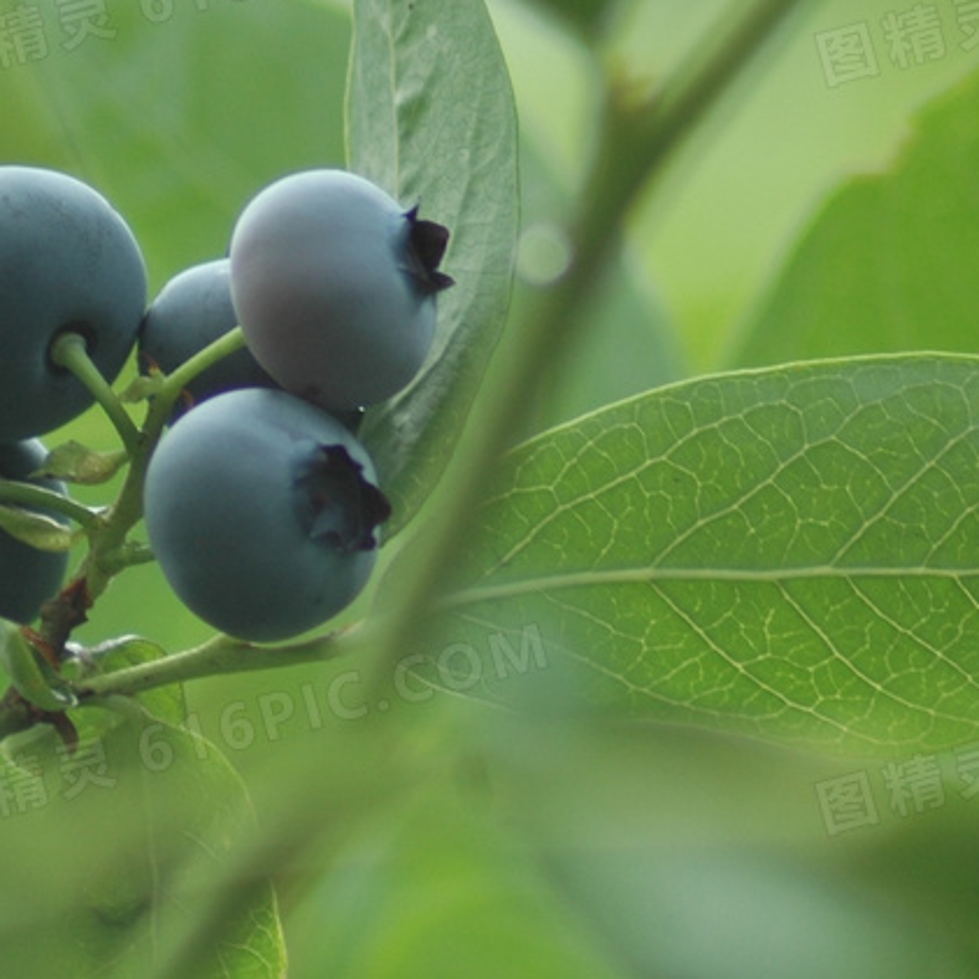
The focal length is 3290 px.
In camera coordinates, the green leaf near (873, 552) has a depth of 164 mm.
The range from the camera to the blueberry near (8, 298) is 172 mm.
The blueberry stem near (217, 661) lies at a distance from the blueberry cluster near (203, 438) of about 13 mm.
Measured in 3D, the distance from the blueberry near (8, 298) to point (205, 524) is 19 mm.
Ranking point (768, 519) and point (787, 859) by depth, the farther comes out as point (768, 519).
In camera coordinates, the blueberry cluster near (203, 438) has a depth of 163 mm.
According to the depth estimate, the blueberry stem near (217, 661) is 169 mm from the camera.
